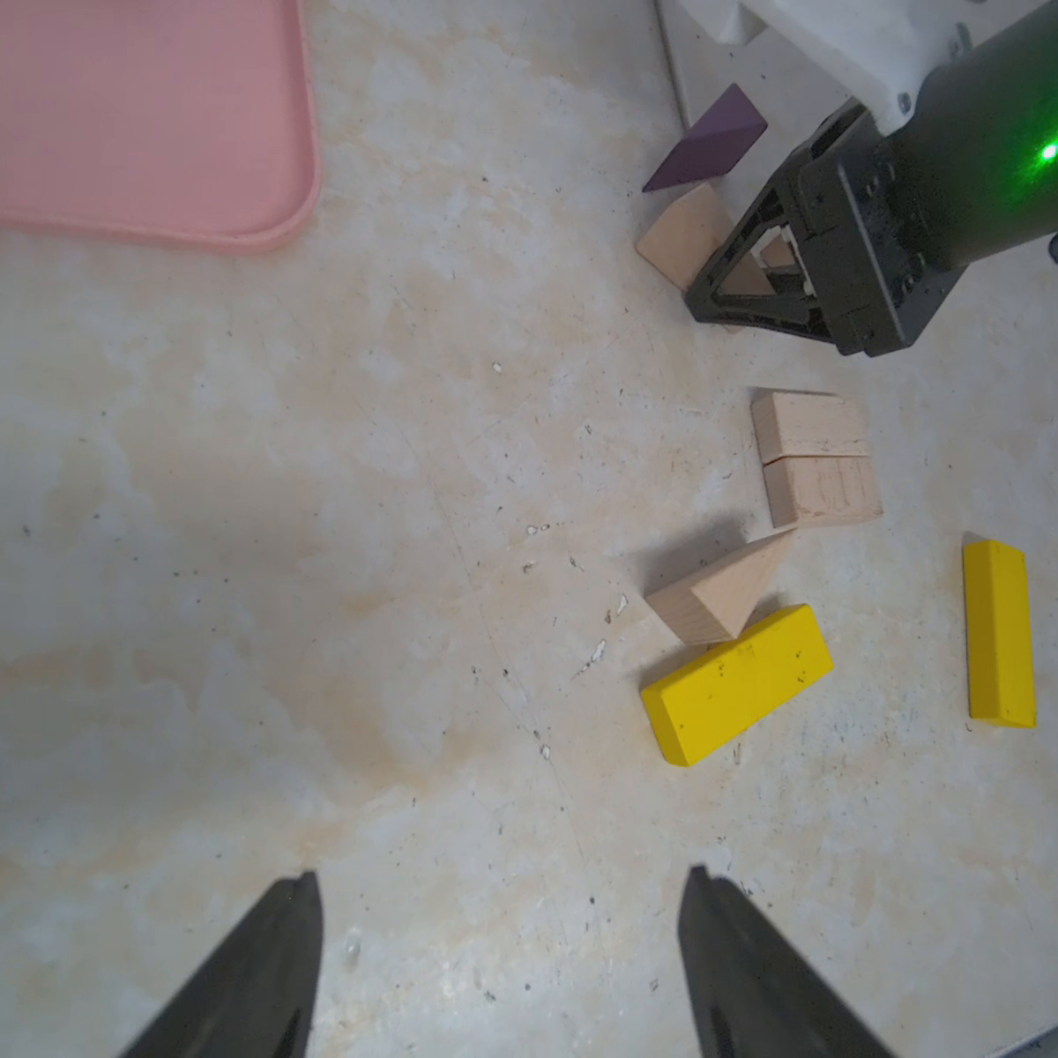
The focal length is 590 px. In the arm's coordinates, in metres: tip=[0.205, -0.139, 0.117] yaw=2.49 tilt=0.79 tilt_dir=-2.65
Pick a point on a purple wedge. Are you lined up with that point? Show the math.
Purple wedge: pixel (708, 141)
Where the gripper would land if it went straight down: (348, 789)
Error right in the image ≈ 0.150 m
Error up in the image ≈ 0.264 m
Image right, in the arm's axes = (cos(yaw), sin(yaw)) = (cos(2.49), sin(2.49)) = (-0.795, 0.606)
Image up, in the arm's axes = (-sin(yaw), cos(yaw)) = (-0.606, -0.795)
Move = error right · image right + error up · image up = 0.150 · (-0.795, 0.606) + 0.264 · (-0.606, -0.795) = (-0.279, -0.119) m
Goal = tip + move = (0.205, -0.139) + (-0.279, -0.119) = (-0.074, -0.258) m
Distance to move = √((-0.279)² + (-0.119)²) = 0.303 m
Lined up (within 0.02 m)? 0.303 ≥ 0.02, so no
